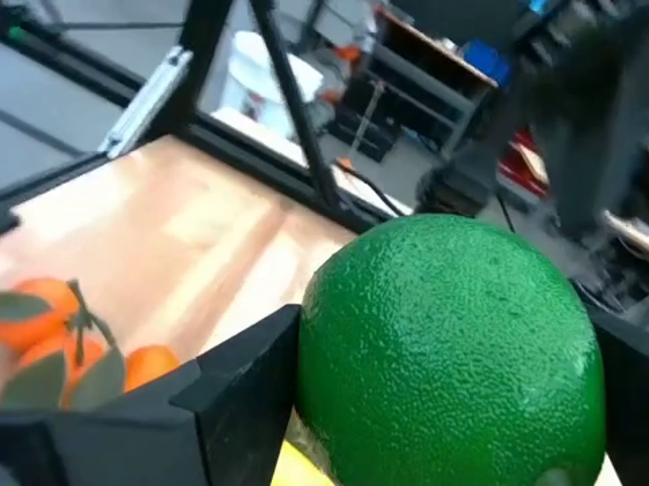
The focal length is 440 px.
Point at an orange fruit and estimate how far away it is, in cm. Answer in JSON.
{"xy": [152, 359], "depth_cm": 25.9}
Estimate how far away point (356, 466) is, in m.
0.071
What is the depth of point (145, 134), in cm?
50.3
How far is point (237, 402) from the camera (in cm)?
7.0
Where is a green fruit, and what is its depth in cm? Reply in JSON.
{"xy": [452, 385], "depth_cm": 6.9}
